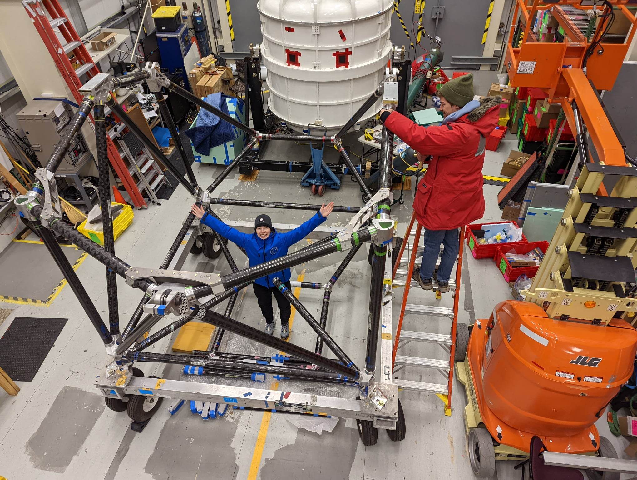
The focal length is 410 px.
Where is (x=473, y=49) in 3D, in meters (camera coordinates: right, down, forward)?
(3.98, -4.88, 10.41)

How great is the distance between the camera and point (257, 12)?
34.2ft

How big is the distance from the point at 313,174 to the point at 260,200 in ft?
3.94

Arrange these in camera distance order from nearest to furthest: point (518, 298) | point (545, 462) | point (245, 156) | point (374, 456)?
point (545, 462) < point (374, 456) < point (518, 298) < point (245, 156)

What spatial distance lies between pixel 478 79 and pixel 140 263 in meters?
8.81

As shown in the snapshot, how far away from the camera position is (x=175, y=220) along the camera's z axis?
6746 mm

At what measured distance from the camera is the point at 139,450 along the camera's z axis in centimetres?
404

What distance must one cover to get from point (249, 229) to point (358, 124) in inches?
108

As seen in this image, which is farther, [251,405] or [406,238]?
[406,238]

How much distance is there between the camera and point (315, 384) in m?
4.40

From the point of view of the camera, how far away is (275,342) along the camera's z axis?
302 cm

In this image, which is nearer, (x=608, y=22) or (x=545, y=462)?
(x=545, y=462)

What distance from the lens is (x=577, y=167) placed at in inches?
210

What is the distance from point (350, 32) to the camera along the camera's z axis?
223 inches

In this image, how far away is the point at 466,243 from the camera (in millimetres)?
6145

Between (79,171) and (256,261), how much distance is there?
13.8ft

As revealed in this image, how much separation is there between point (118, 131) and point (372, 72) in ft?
13.3

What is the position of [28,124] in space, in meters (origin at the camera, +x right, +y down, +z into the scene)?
(-4.15, -1.65, 5.82)

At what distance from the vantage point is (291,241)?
3.87 metres

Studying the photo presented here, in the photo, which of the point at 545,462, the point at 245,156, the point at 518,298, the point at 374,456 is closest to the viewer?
the point at 545,462

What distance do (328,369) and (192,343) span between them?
2.05m

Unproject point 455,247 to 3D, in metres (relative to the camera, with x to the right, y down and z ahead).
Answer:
(1.27, 0.07, 3.77)

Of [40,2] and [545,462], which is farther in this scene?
[40,2]
